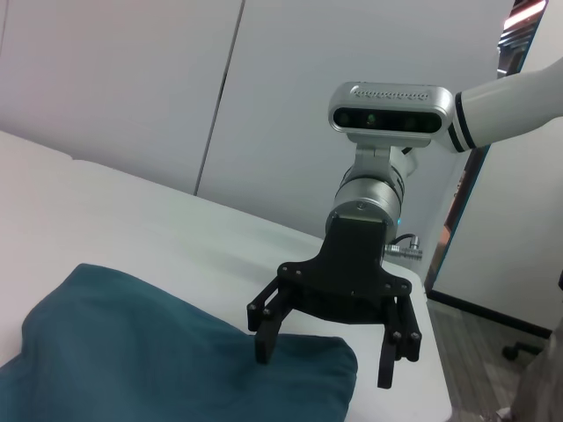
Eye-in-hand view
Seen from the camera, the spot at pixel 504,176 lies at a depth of 104 inches.
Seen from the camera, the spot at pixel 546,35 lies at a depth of 93 inches.
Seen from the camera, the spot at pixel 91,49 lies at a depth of 35 inches.
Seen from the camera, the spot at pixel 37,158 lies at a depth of 33 inches.
